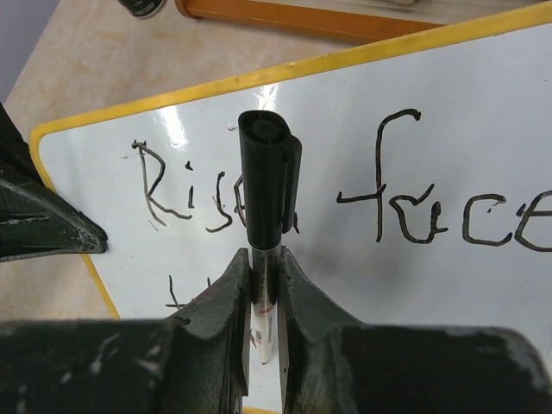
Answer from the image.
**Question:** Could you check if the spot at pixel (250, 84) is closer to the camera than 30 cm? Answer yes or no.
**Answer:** yes

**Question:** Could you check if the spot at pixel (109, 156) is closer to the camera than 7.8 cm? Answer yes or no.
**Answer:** no

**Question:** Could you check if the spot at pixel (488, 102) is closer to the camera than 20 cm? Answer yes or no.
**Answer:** yes

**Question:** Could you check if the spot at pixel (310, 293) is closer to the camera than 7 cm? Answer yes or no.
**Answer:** no

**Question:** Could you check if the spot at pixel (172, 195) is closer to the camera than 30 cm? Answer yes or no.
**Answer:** yes

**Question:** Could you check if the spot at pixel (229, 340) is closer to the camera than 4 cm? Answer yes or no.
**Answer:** no

